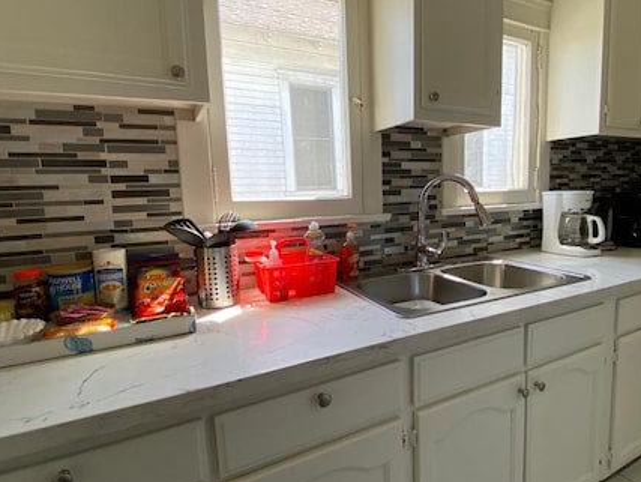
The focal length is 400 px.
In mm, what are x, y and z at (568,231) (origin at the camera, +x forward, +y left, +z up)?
(1700, -1153, 41)

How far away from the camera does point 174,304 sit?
1096 millimetres

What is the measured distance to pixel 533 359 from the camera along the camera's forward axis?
3.59 ft

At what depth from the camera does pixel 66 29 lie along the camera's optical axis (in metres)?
0.90

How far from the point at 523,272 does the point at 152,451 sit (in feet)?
4.45

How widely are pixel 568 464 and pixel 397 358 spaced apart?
2.81 ft

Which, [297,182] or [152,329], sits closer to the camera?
[152,329]

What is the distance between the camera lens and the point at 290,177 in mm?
1483

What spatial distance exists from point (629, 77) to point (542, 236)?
83cm

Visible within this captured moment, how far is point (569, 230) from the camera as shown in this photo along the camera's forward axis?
66.7 inches

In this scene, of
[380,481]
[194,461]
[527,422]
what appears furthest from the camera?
[527,422]

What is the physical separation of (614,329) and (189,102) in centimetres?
149

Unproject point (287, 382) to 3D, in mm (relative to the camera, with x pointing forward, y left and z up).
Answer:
(789, 55, -270)

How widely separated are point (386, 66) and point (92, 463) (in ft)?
4.43

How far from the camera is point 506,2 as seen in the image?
1709 mm

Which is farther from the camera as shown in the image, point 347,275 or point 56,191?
point 347,275

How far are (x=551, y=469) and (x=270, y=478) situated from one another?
949 millimetres

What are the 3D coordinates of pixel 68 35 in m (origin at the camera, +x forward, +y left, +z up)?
(0.90, 0.50, 0.42)

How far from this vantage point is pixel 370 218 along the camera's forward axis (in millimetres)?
1538

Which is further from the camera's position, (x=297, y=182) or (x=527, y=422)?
(x=297, y=182)

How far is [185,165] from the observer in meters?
1.31

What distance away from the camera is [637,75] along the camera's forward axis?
1658 mm

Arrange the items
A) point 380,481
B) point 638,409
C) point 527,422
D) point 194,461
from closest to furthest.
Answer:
point 194,461 → point 380,481 → point 527,422 → point 638,409
